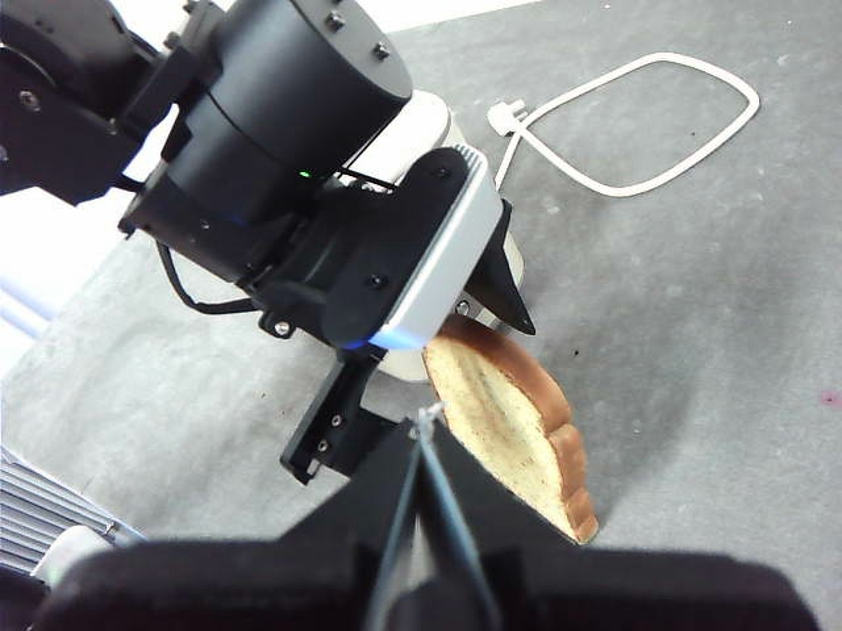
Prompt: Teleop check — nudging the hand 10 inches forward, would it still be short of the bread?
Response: No.

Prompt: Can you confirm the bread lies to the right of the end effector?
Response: Yes.

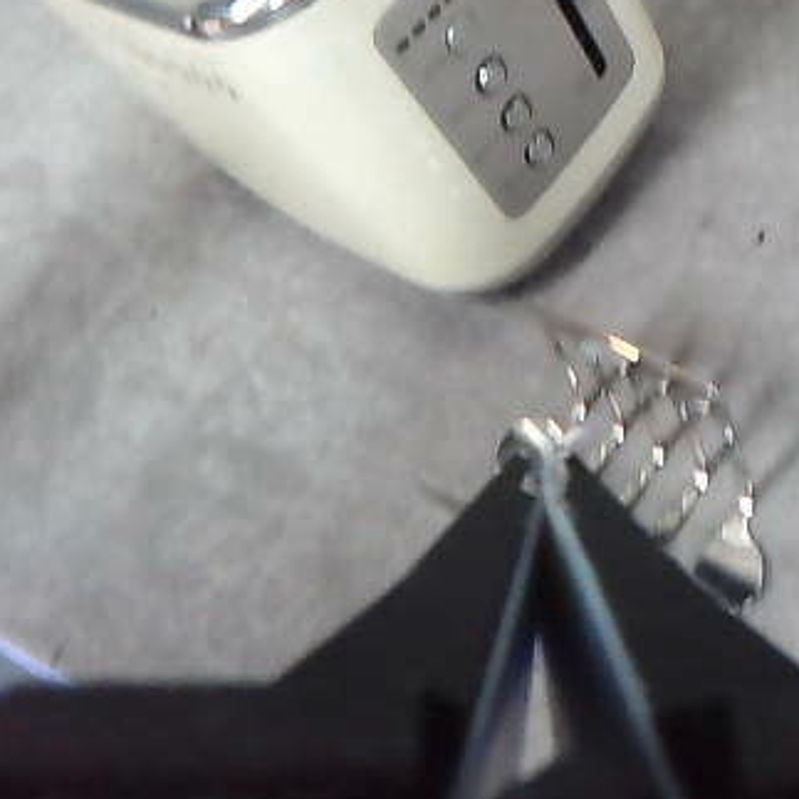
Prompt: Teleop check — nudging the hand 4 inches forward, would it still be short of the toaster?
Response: Yes.

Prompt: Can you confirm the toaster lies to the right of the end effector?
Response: No.

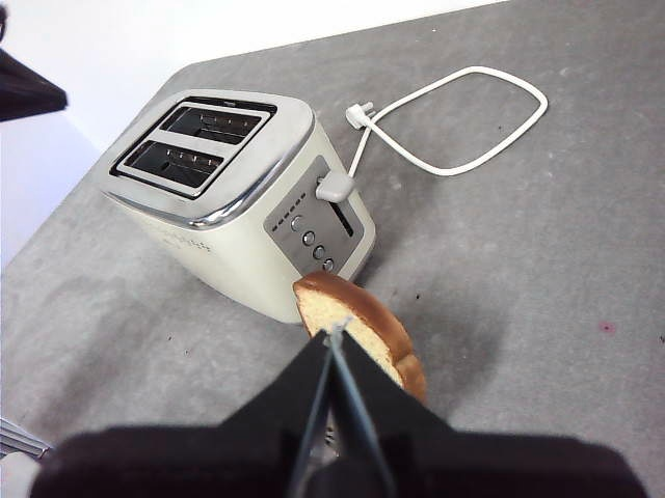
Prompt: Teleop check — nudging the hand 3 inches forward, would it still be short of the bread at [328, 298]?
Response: Yes.

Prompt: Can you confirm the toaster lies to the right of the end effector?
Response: No.

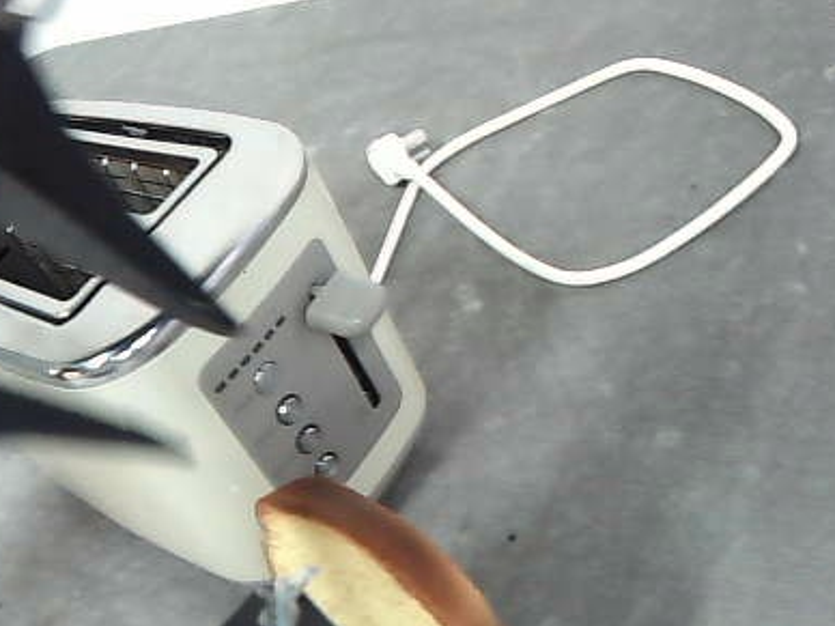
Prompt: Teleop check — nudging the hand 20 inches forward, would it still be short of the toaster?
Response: No.

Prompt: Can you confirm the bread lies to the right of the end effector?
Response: Yes.

